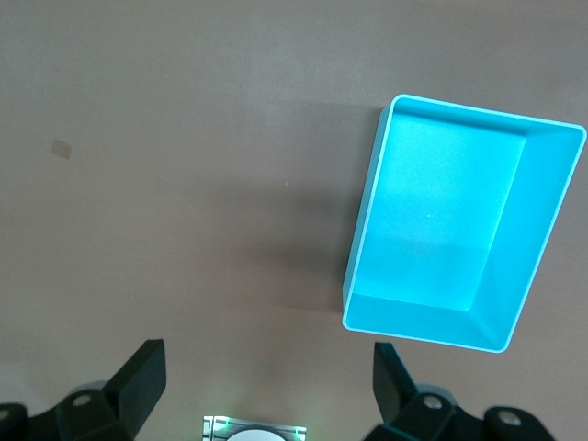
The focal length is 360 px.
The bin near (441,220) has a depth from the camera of 55.7 centimetres.
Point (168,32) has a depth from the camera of 49.8 centimetres.
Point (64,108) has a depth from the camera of 52.9 centimetres.
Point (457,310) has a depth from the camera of 59.3 centimetres.
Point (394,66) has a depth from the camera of 50.2 centimetres.
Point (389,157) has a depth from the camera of 53.5 centimetres.
